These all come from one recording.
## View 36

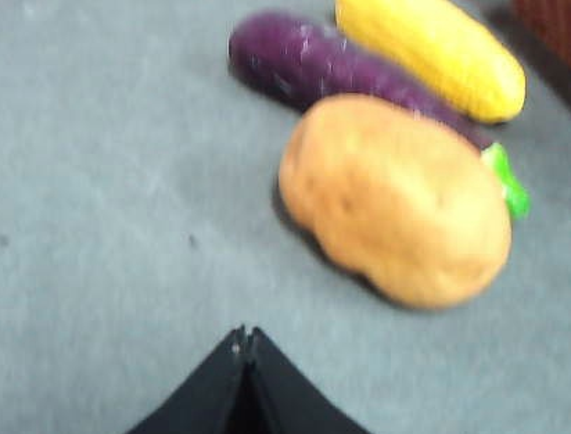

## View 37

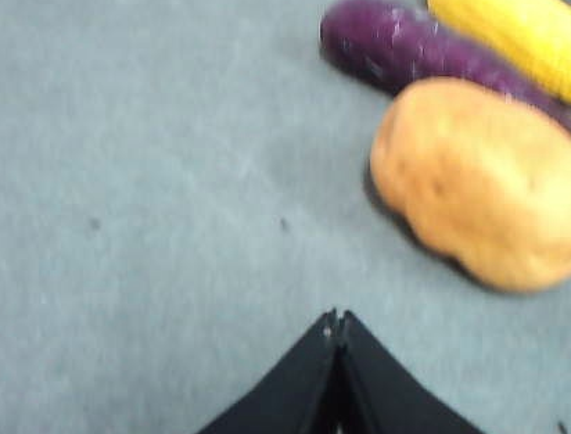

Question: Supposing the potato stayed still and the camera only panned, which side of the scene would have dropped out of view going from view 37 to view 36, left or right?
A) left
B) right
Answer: A

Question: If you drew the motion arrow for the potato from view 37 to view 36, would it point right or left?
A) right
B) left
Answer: B

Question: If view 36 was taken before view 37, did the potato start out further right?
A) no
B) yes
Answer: A

